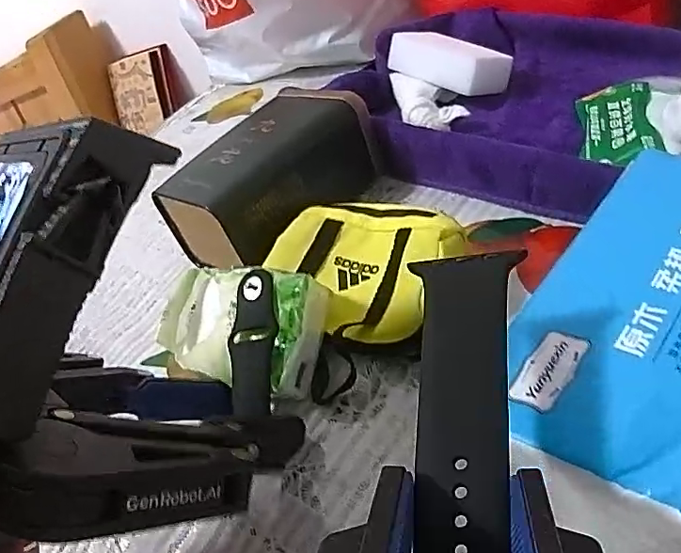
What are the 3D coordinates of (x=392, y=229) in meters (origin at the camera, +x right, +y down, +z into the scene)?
(0.025, -0.023, 0.284)

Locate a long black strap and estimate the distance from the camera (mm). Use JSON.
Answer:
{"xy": [464, 376], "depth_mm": 128}

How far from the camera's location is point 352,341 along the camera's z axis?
270 millimetres

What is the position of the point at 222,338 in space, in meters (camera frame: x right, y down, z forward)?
(-0.055, 0.027, 0.264)

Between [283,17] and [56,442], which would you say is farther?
[283,17]

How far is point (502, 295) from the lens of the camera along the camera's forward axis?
13.7 cm

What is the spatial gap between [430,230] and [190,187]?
0.143m

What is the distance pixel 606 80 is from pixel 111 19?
91.9 centimetres

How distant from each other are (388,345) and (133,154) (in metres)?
0.162

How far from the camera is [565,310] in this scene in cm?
17.4

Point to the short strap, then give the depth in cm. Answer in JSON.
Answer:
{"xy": [252, 339], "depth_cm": 24.1}

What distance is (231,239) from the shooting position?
308mm

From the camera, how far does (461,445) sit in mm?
119

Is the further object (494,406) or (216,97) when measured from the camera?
(216,97)

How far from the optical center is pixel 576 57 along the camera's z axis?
426mm

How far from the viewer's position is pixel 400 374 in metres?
0.254

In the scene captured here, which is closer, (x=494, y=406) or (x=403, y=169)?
(x=494, y=406)

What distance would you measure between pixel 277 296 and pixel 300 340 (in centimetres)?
2.2

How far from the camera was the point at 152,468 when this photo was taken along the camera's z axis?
0.142 m
